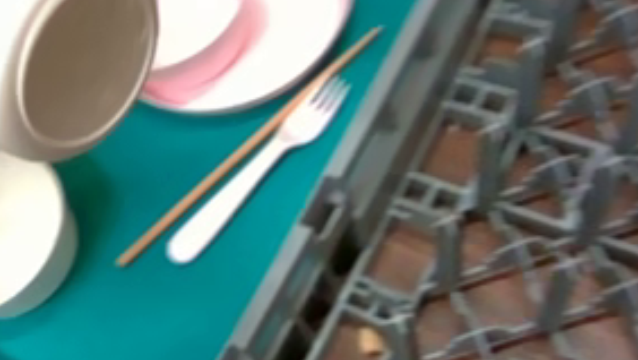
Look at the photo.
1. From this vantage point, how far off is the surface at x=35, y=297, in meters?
About 0.454m from the camera.
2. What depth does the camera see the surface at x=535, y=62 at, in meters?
Its depth is about 0.412m.
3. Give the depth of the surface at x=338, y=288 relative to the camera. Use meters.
It's roughly 0.423m from the lens.
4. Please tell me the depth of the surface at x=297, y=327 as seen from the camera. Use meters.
Approximately 0.386m.
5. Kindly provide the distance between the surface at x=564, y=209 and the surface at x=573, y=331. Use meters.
The distance is about 0.068m.
